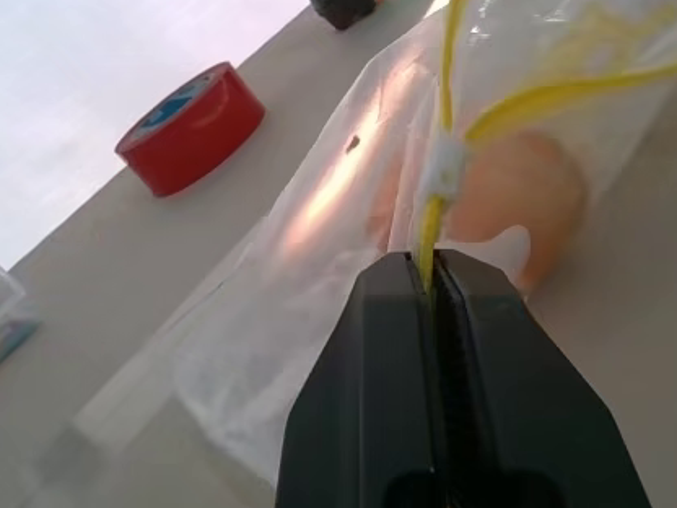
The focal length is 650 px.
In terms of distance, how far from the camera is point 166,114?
0.503 metres

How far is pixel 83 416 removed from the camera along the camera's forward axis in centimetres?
31.4

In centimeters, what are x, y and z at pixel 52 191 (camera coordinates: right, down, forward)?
(-34.6, -7.7, 78.2)

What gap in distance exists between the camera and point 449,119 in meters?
0.092

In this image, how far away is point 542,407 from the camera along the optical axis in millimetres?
65

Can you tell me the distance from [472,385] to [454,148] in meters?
0.047

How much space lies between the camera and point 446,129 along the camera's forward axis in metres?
0.096

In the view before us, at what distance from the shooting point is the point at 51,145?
0.768 m

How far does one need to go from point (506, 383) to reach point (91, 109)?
2.649ft

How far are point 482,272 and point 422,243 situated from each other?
0.044 ft

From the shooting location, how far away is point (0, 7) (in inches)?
27.91

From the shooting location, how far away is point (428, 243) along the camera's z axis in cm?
9.7

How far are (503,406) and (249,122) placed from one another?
1.508 feet

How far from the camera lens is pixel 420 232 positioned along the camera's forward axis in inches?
3.90

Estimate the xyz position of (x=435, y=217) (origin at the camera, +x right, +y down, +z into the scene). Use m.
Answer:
(0.015, -0.006, 0.100)

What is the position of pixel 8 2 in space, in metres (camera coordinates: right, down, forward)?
(-0.371, -0.283, 0.711)
